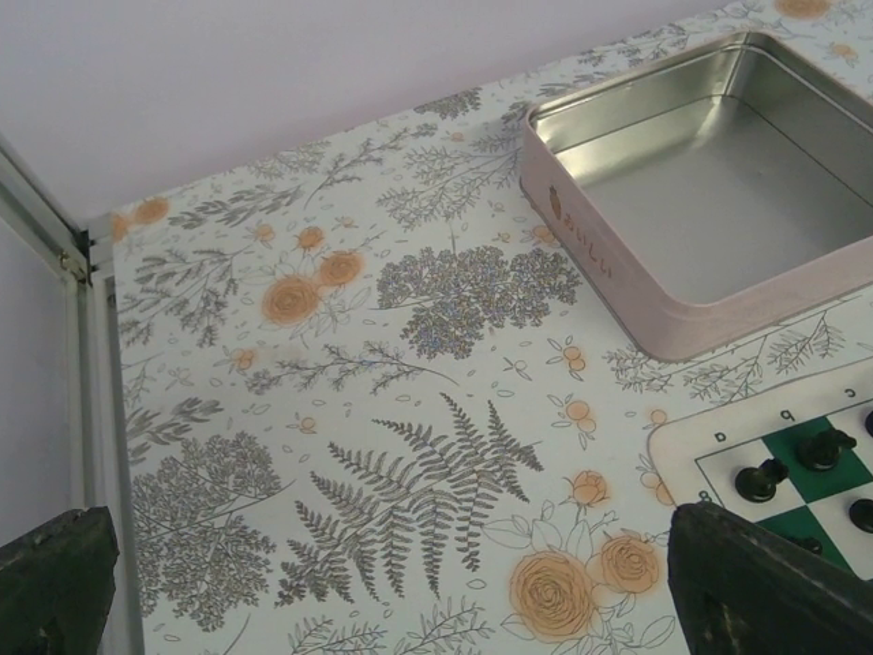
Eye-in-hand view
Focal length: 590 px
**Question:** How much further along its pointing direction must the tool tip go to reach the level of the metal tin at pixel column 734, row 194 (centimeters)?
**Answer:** 32.9 cm

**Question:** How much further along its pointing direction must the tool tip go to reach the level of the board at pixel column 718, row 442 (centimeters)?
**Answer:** 18.5 cm

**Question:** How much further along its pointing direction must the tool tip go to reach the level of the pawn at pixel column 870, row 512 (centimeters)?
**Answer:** 14.3 cm

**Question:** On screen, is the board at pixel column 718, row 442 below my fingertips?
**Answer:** nope

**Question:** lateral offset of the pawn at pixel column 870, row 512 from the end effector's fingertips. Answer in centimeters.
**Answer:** right by 22.8 cm

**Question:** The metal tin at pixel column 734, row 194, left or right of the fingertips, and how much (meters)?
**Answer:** right by 0.236 m

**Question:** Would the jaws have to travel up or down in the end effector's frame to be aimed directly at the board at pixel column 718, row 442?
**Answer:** down

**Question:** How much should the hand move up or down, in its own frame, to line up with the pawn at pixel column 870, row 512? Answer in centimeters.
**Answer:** down by 12.4 cm

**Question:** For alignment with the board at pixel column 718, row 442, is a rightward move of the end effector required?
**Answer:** yep

